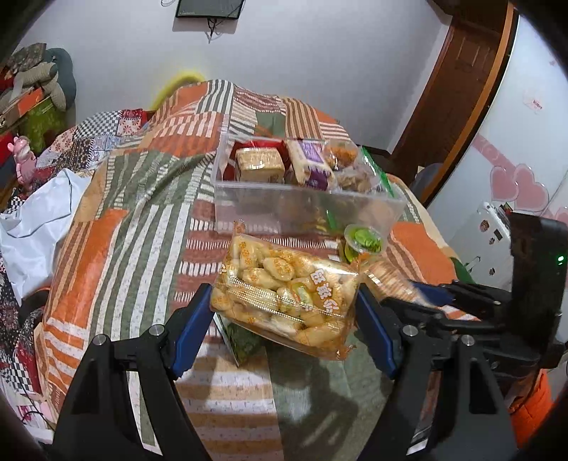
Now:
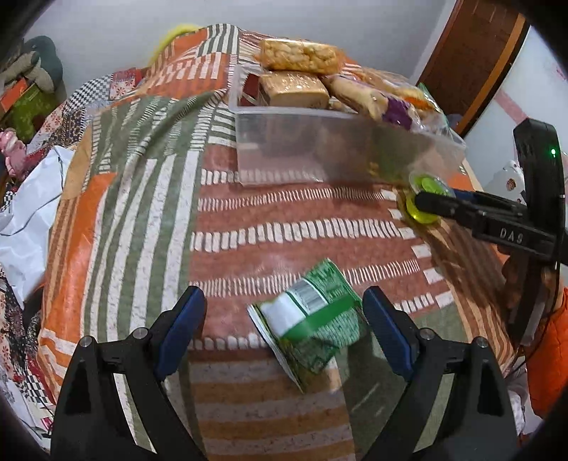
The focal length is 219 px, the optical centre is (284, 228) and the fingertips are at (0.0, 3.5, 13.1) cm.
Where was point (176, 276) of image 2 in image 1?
[168, 287]
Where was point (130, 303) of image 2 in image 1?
[133, 301]
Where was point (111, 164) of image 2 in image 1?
[123, 203]
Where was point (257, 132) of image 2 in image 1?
[232, 193]
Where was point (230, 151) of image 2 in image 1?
[212, 206]
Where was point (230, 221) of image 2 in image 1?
[207, 257]
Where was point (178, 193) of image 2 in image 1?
[173, 233]
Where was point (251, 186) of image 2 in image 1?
[224, 234]
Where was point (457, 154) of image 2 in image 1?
[395, 209]
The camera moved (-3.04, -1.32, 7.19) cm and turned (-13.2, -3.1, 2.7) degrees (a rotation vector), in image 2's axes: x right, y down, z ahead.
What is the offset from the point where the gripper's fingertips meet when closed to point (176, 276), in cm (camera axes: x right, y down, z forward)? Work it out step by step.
In image 1: (168, 287)
Lens distortion: too large to triangulate
Estimated depth ≈ 13.1 cm
Right of the camera ≈ -7.2 cm
Down from the camera ≈ 3.2 cm
From the fingertips = (right, down, depth) - fingertips = (-7.2, 3.2, 13.1) - (0.0, 3.5, 13.1) = (-7.2, -0.3, 0.0) cm
Would the fingertips close on that exact spot? no
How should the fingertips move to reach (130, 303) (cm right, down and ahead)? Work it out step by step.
In image 1: (133, 301)
Lens distortion: too large to triangulate
Estimated depth ≈ 11.4 cm
Right of the camera ≈ -10.4 cm
Down from the camera ≈ 5.0 cm
From the fingertips = (right, down, depth) - fingertips = (-10.4, 5.0, 11.4) - (0.0, 3.5, 13.1) = (-10.4, 1.5, -1.7) cm
Would the fingertips close on that exact spot? no
